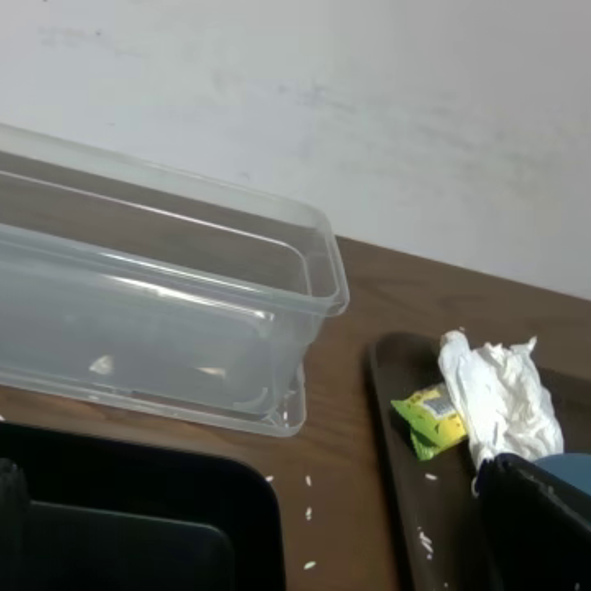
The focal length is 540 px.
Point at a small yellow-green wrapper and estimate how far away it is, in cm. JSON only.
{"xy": [429, 417], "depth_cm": 34.5}
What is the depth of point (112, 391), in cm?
32.0
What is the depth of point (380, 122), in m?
0.56
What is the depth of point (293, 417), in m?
0.34
